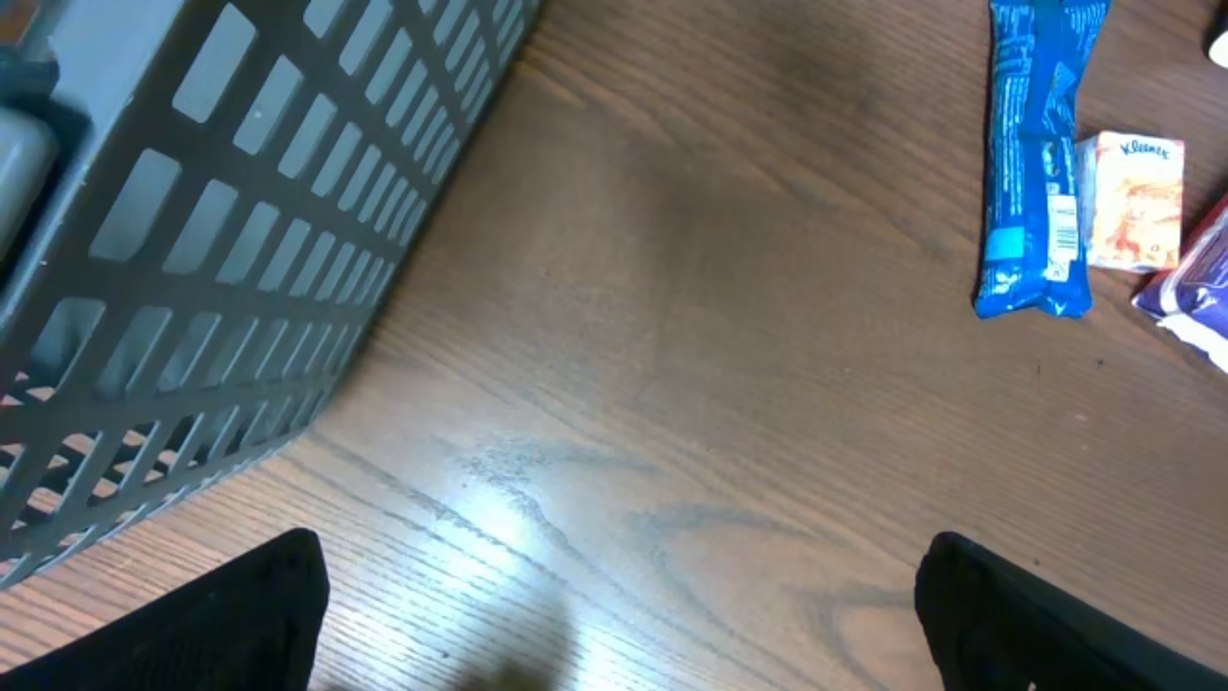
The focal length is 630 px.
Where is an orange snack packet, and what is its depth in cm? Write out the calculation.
Pixel: (1133, 166)
Edges: (1125, 269), (1131, 135)
Apparent span = √((1131 − 1125)² + (269 − 135)²) = 134 px
True span ≈ 7.7 cm
Distance from the camera = focal length × true span ÷ apparent span = 630 × 7.7 ÷ 134 = 36.2 cm
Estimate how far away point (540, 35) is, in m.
0.37
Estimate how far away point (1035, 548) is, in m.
0.37
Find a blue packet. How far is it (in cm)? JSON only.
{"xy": [1046, 29], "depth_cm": 35.8}
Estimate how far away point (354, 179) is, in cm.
23.5
